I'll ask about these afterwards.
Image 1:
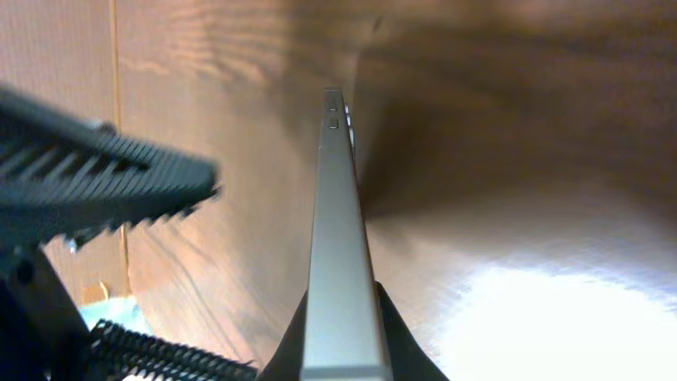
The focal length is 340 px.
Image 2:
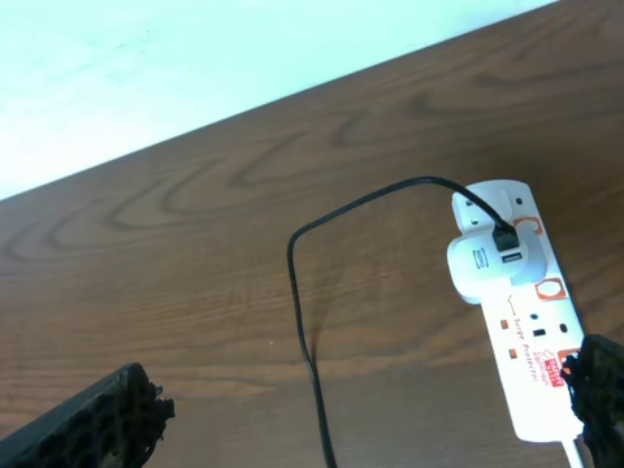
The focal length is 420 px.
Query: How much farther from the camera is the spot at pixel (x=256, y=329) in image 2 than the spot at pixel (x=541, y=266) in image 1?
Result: 305 mm
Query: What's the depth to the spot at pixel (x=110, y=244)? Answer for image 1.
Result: About 678 mm
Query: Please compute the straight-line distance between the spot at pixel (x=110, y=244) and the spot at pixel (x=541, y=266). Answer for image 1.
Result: About 768 mm
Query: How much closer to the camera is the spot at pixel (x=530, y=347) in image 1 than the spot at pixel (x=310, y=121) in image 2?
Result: 380 mm
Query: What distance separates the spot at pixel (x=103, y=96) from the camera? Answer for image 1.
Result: About 599 mm
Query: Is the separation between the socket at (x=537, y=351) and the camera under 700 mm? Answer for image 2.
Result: Yes
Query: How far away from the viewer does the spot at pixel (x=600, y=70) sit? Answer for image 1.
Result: About 101 mm
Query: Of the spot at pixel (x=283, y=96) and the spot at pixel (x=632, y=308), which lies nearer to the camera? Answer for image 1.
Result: The spot at pixel (x=632, y=308)
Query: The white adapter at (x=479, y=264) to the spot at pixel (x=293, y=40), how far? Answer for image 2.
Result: About 332 mm
